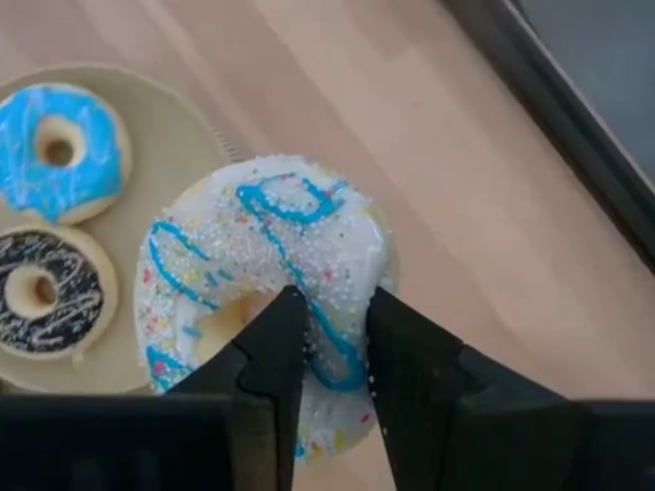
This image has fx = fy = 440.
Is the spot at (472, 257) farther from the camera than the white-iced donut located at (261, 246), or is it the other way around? The spot at (472, 257)
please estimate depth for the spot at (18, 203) 233 mm
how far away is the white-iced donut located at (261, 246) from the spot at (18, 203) 203 mm
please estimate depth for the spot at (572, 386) 311 mm
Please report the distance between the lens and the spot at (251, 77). 290 mm
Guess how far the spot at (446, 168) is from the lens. 303 mm
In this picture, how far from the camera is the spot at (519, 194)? 307 mm
